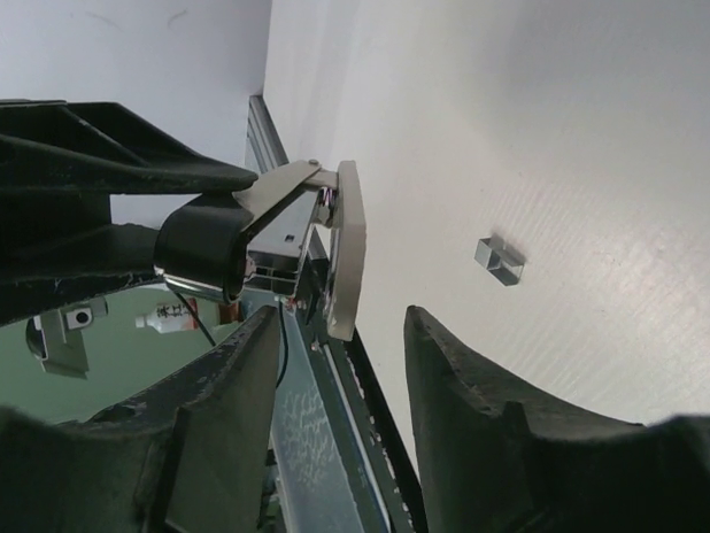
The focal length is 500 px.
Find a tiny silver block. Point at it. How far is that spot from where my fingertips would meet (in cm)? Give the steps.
Where the fingertips would meet: at (340, 314), depth ≈ 14.9 cm
Tiny silver block: at (499, 261), depth ≈ 27.3 cm
Forward = object depth − fingertip depth = 27.3 − 14.9 = 12.4 cm
Right of the fingertips ≈ 8.6 cm
Down from the fingertips ≈ -1.5 cm
Straight-line distance = √(forward² + right² + down²) = √(12.4² + 8.6² + (-1.5)²) = 15.2 cm
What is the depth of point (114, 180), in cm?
16.3
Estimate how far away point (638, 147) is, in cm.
19.1
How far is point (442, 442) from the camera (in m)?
0.08
